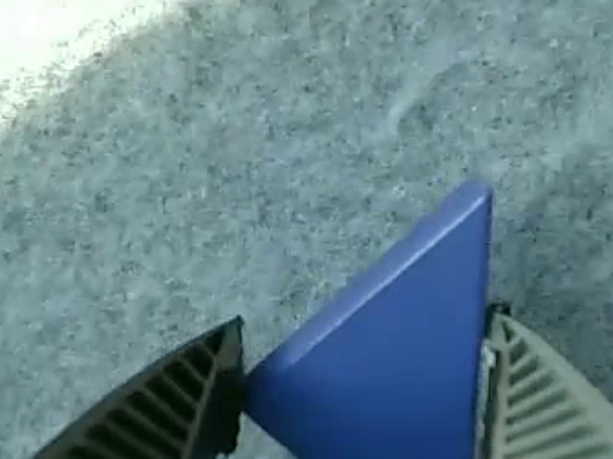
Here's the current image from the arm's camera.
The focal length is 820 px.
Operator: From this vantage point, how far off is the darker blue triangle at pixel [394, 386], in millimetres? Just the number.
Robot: 123
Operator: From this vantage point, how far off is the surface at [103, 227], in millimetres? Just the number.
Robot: 159
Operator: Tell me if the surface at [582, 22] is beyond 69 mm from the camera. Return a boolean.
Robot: True
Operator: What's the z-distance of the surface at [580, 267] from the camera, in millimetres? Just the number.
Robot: 157
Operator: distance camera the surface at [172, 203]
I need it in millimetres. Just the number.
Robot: 156
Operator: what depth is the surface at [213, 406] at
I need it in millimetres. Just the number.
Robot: 113
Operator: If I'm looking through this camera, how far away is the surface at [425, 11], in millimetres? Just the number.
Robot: 140
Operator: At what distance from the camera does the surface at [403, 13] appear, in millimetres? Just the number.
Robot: 140
